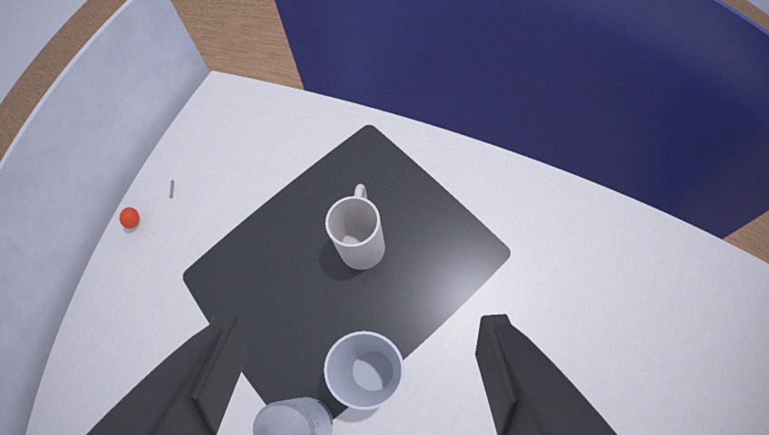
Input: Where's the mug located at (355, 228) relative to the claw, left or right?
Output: Left
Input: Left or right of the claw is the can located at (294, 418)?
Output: Left
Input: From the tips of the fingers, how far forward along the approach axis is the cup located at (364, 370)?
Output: About 27.3 centimetres
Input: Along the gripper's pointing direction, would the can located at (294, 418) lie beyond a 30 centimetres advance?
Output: No
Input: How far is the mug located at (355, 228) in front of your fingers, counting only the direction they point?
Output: About 42.1 centimetres
